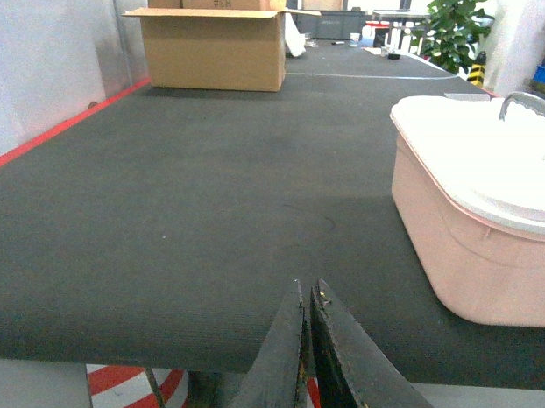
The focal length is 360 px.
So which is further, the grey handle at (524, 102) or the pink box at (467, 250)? the grey handle
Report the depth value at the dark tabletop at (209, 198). about 0.583m
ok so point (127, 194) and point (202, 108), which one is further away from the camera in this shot point (202, 108)
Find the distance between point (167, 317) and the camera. about 0.375m
